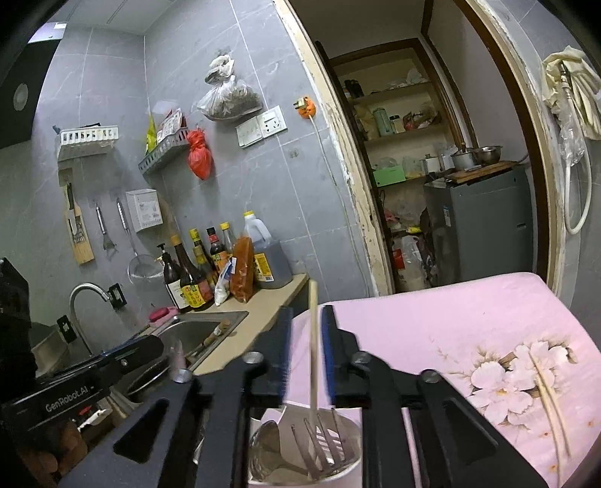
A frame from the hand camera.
foreground pick, pixel x=112, y=199 vs the pink flowered cloth at pixel x=433, y=324:
the pink flowered cloth at pixel x=433, y=324
